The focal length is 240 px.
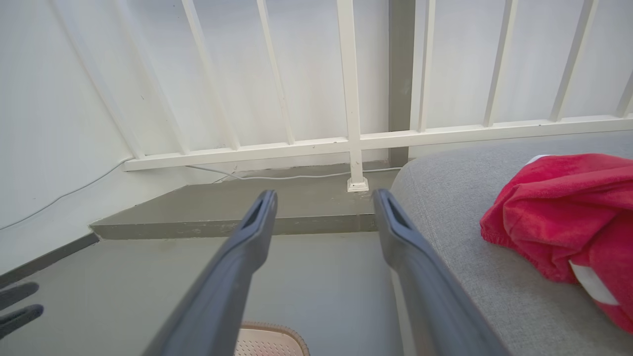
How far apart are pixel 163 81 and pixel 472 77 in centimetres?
110.4

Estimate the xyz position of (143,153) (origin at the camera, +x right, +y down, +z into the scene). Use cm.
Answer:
(-64.4, -8.7, 86.9)

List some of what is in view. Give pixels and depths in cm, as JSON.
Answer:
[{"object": "seat", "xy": [475, 277], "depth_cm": 24.2}, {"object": "garment", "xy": [558, 213], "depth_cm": 17.6}, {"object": "white railing", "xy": [355, 144], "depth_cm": 74.8}]

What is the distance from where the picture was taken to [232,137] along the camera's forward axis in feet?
2.58

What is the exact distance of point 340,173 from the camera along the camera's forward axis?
936 millimetres

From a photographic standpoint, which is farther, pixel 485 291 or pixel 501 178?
pixel 501 178

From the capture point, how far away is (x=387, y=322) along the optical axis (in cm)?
51.9

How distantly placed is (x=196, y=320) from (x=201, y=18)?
3.354 ft

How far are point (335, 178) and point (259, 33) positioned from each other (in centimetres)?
57.5

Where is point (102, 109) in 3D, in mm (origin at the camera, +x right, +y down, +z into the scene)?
(-722, -226, 774)

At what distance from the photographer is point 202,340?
2.11 inches

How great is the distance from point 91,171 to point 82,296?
16.19 inches

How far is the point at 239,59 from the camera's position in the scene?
0.88 meters

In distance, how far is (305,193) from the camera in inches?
33.99

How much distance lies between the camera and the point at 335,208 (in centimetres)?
76.0

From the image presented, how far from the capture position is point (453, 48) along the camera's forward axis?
75.9 centimetres

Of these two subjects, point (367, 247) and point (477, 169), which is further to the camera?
point (367, 247)

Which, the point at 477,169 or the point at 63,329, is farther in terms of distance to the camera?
the point at 63,329
